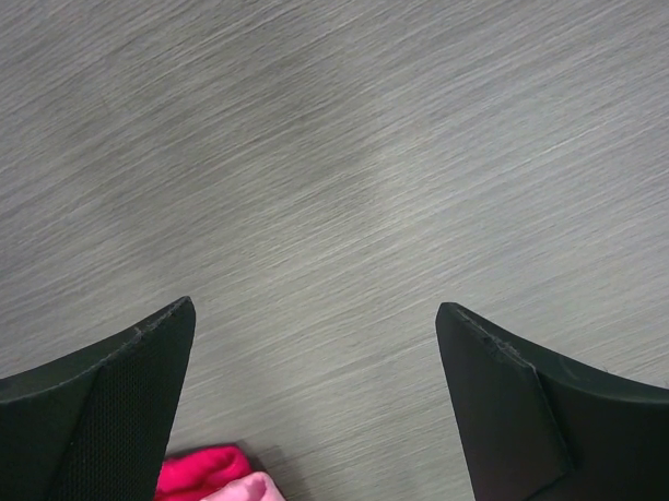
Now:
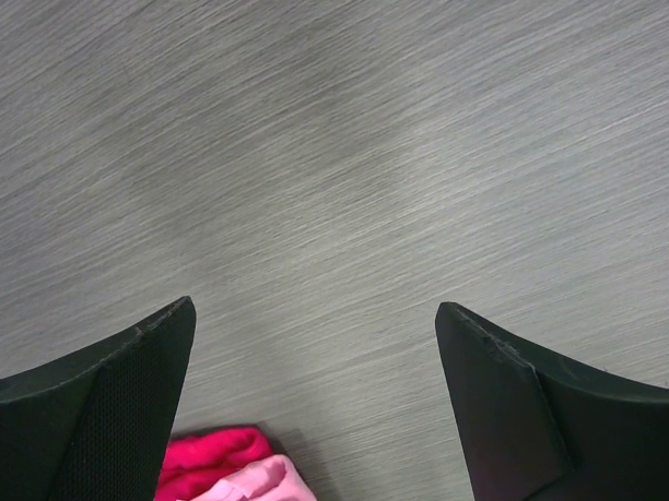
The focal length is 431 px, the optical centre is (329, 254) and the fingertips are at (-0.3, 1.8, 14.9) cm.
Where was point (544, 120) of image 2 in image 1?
[493, 145]
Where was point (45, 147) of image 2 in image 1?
[25, 177]
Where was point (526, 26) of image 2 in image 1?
[472, 63]
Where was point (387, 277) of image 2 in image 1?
[357, 293]
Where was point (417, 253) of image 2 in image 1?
[384, 269]
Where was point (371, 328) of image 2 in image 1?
[344, 342]
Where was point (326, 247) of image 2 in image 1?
[299, 266]
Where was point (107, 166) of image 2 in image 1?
[86, 194]
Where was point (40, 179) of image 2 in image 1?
[20, 207]
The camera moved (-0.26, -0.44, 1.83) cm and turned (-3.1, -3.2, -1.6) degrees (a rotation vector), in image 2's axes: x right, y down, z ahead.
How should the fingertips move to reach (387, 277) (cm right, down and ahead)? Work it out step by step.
In image 1: (357, 293)
Lens distortion: small
Without the rotation = (357, 293) rotated by (3.1, 3.2, 1.6) degrees = (380, 271)
Parallax in x = 380 − 387 = -7 px, too small to triangulate
Depth ≈ 31.5 cm
Right of the camera = (x − centre x) × depth / focal length = (387 − 329) × 31.5 / 431 = 4.2 cm
Down from the camera = (y − centre y) × depth / focal length = (277 − 254) × 31.5 / 431 = 1.7 cm
From the fingertips = (right, down, depth) − fingertips = (4.2, 1.7, 31.5) − (-0.3, 1.8, 14.9) = (4.5, -0.1, 16.6) cm
Between the fingers? no
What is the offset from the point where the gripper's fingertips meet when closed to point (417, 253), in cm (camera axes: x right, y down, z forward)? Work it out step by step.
In image 1: (384, 269)
Lens distortion: small
Without the rotation = (384, 269) rotated by (3.1, 3.2, 1.6) degrees = (409, 248)
Parallax in x = 409 − 417 = -8 px, too small to triangulate
Depth ≈ 30.6 cm
Right of the camera = (x − centre x) × depth / focal length = (417 − 329) × 30.6 / 431 = 6.2 cm
Down from the camera = (y − centre y) × depth / focal length = (253 − 254) × 30.6 / 431 = -0.1 cm
From the fingertips = (right, down, depth) − fingertips = (6.2, -0.1, 30.6) − (-0.3, 1.8, 14.9) = (6.5, -1.9, 15.7) cm
Between the fingers? no
